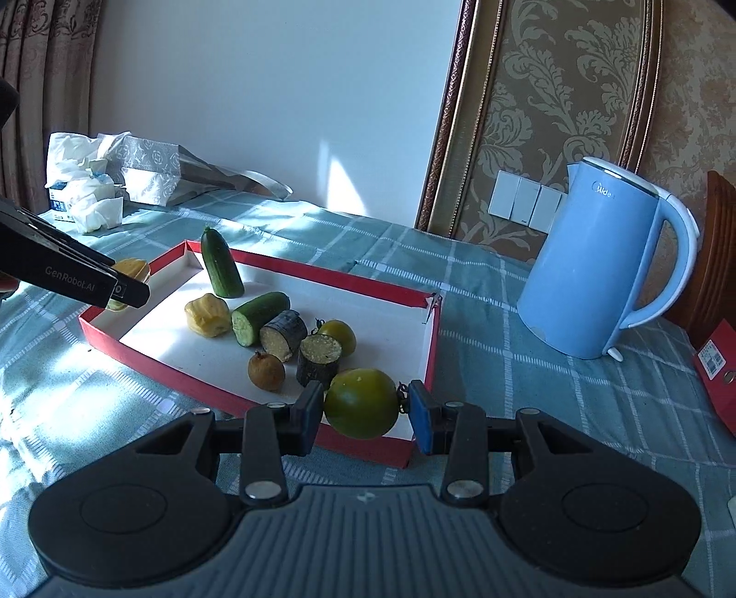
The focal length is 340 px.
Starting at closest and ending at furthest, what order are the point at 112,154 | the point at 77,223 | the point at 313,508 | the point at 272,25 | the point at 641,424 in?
the point at 313,508 → the point at 641,424 → the point at 77,223 → the point at 112,154 → the point at 272,25

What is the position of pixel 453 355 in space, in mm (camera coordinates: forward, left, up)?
(341, -91, -50)

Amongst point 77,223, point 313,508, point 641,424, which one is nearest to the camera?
point 313,508

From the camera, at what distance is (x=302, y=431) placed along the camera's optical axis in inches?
3.61

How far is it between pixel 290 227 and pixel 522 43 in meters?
0.546

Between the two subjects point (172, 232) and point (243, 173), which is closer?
point (172, 232)

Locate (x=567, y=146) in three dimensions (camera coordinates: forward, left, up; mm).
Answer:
(514, -380, 299)

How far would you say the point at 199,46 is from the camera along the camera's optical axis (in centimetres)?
65.1

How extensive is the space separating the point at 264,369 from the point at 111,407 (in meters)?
0.138

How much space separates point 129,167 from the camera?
0.530 meters

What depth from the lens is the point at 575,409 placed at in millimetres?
294

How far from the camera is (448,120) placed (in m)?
0.546

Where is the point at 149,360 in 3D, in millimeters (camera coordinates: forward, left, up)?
(225, 164, -42)

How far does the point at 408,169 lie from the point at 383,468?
62.1 cm

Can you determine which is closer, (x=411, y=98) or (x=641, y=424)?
(x=641, y=424)

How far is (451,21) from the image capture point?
487 millimetres

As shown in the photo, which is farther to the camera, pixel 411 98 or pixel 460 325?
pixel 411 98

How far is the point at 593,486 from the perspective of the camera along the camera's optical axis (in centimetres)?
4.9

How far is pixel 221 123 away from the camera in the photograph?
0.757 m

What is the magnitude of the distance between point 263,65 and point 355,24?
0.245 metres

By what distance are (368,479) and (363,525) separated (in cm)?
18.8

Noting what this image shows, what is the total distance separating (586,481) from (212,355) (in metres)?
0.291

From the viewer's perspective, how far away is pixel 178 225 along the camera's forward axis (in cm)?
49.4
